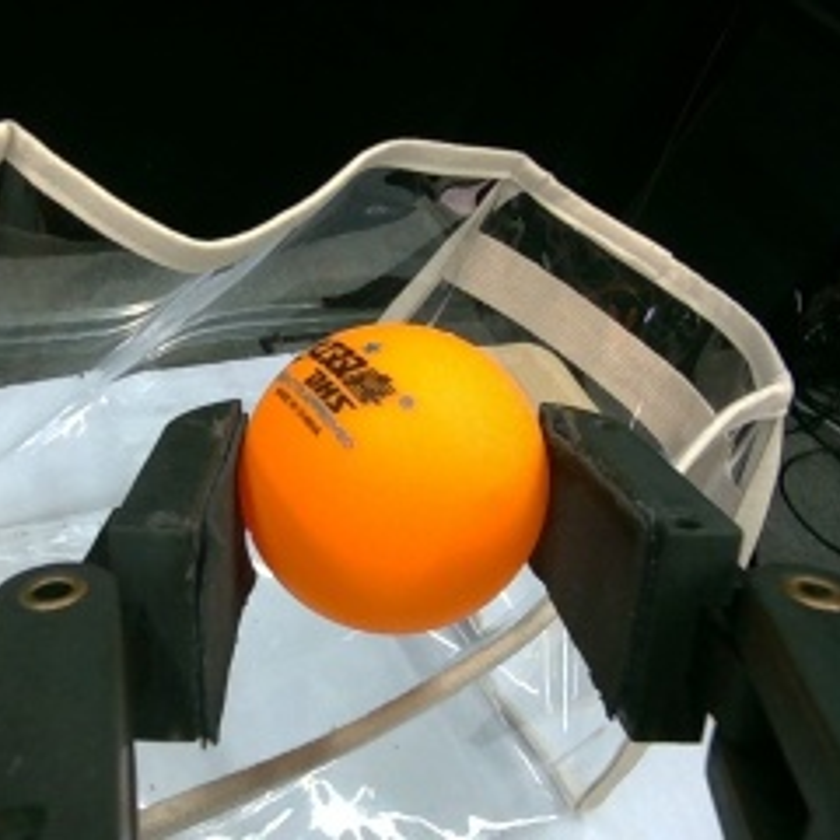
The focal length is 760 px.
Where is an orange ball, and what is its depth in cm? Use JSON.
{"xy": [393, 477], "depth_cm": 6.9}
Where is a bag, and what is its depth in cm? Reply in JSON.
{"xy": [68, 323], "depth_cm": 26.1}
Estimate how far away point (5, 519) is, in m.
0.350
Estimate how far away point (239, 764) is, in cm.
30.7
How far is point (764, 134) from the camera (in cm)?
118.2
